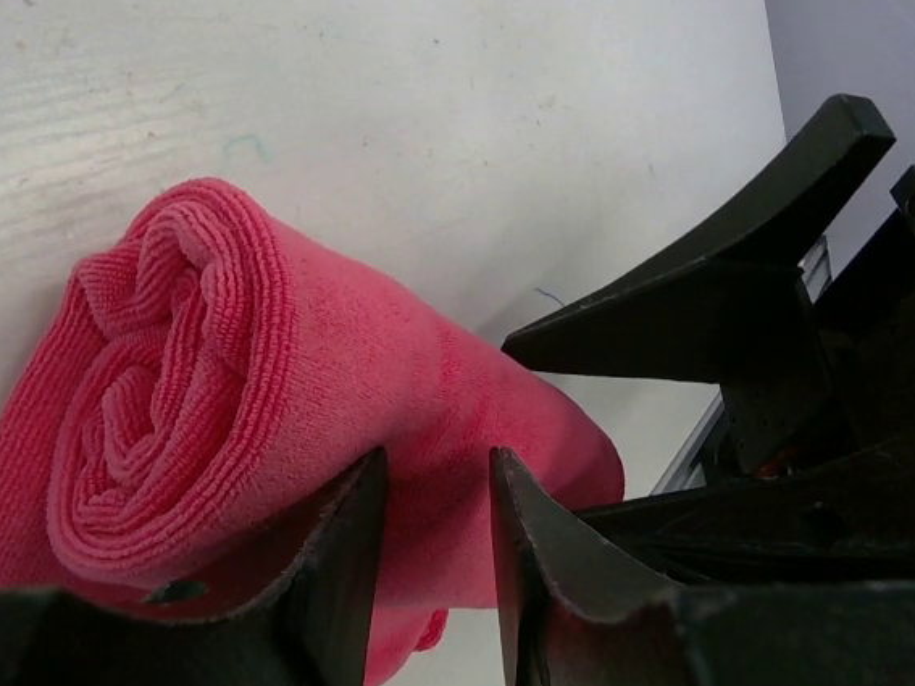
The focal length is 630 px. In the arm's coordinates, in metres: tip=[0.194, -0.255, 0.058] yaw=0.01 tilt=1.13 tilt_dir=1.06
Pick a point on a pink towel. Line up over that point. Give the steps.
Pink towel: pixel (223, 360)
Going straight down, the gripper lands at: (435, 457)
Error right in the image ~ -0.053 m
Error up in the image ~ 0.021 m
Image right, in the arm's axes = (cos(yaw), sin(yaw)) = (cos(0.01), sin(0.01)) = (1.000, 0.010)
Image up, in the arm's axes = (-sin(yaw), cos(yaw)) = (-0.010, 1.000)
Move = error right * image right + error up * image up = -0.053 * (1.000, 0.010) + 0.021 * (-0.010, 1.000) = (-0.053, 0.020) m
Target = tip + move = (0.194, -0.255) + (-0.053, 0.020) = (0.141, -0.235) m
Length of the move = sqrt((-0.053)**2 + 0.020**2) = 0.057 m
Lined up to begin with (within 0.02 m)? 0.057 >= 0.02, so no
